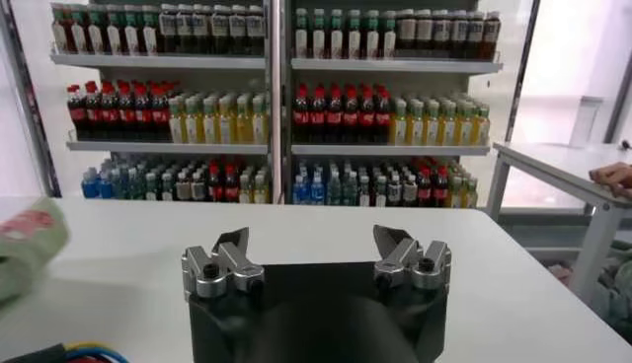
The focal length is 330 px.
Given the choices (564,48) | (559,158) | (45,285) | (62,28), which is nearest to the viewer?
(45,285)

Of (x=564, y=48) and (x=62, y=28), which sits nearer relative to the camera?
(x=62, y=28)

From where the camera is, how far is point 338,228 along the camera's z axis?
0.57m

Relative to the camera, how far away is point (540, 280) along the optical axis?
44.4cm

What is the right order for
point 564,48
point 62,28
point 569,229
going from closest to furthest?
point 62,28 → point 564,48 → point 569,229

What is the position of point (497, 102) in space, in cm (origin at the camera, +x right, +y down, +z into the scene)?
(78.1, -36.7, 143.3)

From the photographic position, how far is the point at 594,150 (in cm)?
117.0

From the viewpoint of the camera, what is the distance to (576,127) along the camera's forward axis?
1193 millimetres

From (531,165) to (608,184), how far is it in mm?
309

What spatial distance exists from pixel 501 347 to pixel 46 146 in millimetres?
1696

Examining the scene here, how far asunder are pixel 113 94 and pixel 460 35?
4.830 feet

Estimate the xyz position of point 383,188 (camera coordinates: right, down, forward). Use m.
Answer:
(0.286, 0.016, 1.466)

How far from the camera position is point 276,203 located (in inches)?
55.03

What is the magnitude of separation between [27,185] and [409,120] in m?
2.42

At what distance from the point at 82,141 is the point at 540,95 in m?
2.44

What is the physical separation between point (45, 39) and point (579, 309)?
8.806ft

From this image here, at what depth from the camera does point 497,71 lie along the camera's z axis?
1356 millimetres

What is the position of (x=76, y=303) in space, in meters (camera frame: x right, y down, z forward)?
(-0.285, 0.138, 0.380)

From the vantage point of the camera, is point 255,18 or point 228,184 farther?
point 228,184

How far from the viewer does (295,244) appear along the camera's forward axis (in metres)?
0.52

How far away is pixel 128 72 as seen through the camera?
161.3cm

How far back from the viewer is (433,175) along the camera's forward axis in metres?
1.48
